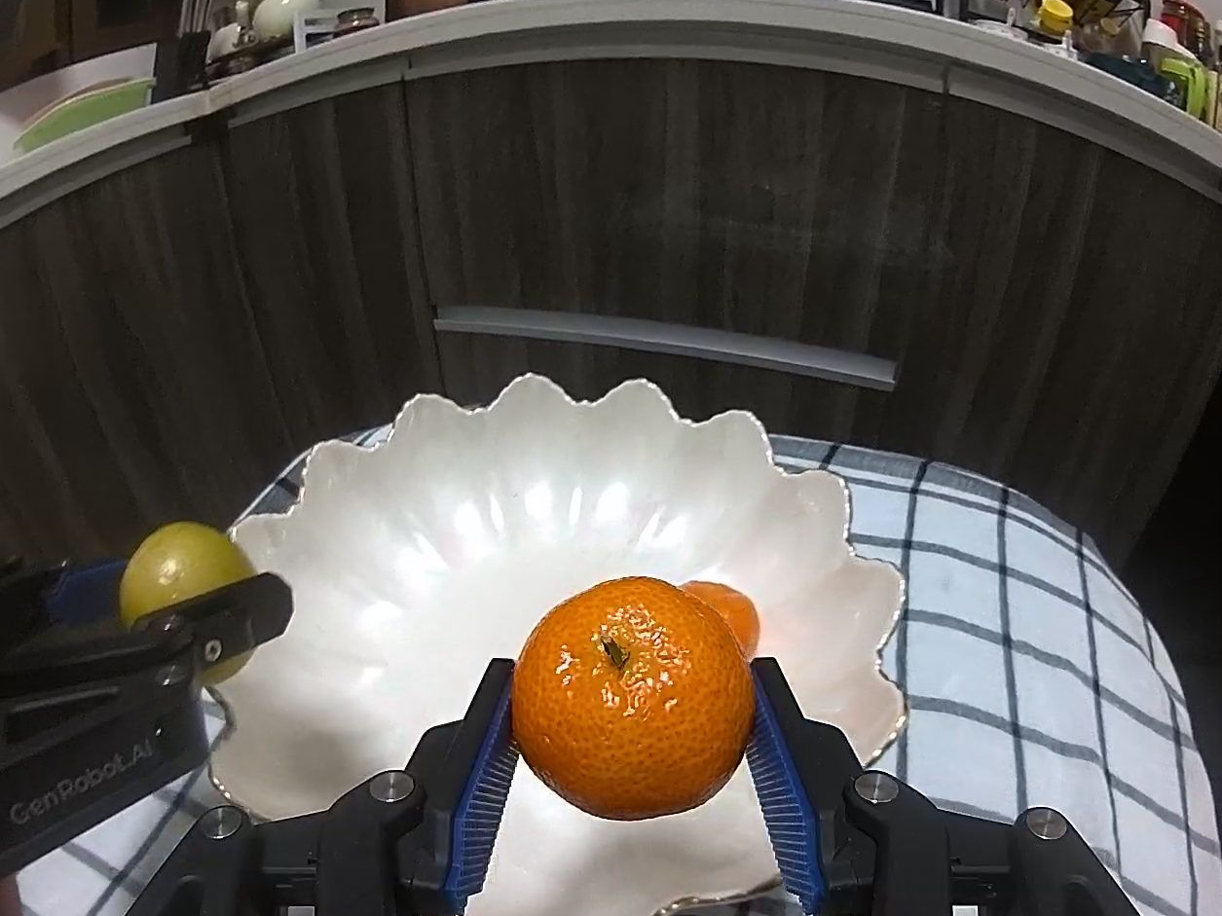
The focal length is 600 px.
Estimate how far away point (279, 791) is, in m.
0.167
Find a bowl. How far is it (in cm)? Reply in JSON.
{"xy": [390, 581], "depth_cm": 29.0}
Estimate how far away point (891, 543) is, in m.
0.328
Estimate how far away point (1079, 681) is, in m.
0.241
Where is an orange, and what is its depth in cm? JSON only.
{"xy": [636, 695], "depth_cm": 9.2}
